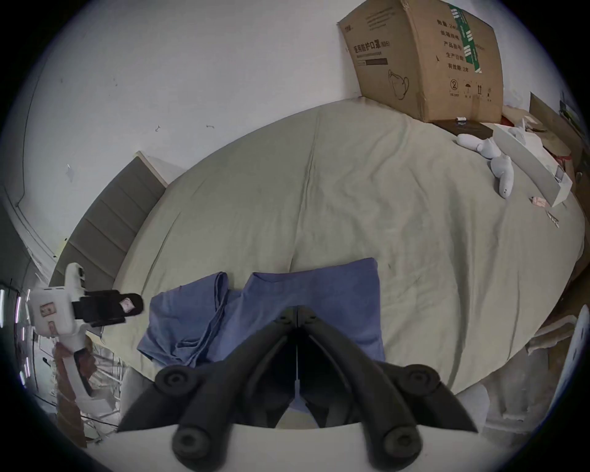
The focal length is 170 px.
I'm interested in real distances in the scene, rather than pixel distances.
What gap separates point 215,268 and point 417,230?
1.119 feet

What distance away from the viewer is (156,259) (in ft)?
1.41

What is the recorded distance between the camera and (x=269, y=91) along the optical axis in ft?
2.45

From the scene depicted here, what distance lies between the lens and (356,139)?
0.41 metres

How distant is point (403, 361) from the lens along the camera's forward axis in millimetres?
125

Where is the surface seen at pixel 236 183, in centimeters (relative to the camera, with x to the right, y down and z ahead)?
(-17.6, -15.9, 49.2)

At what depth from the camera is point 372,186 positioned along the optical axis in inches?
11.18

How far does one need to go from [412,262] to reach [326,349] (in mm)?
181

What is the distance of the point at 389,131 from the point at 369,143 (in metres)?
0.10

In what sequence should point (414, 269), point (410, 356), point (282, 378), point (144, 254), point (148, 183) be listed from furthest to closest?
point (148, 183) > point (144, 254) > point (414, 269) > point (410, 356) > point (282, 378)

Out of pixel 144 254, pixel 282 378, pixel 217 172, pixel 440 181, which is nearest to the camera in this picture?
pixel 282 378

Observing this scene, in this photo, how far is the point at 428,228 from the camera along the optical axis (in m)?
0.20

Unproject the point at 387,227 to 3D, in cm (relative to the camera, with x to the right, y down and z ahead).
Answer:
(13.1, -1.3, 22.7)

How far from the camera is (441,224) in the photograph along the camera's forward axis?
19.3 centimetres

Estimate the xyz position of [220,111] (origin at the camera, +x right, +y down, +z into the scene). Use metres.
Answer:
(-0.437, -0.735, 0.800)

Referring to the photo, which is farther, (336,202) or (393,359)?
(336,202)

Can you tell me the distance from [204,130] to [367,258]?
1.16 meters

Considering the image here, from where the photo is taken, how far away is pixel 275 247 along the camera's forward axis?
0.916 ft

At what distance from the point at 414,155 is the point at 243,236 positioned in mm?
399

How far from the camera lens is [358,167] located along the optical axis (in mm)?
331

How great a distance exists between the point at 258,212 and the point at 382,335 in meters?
0.30

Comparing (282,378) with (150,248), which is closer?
(282,378)

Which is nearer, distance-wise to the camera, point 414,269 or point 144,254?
point 414,269
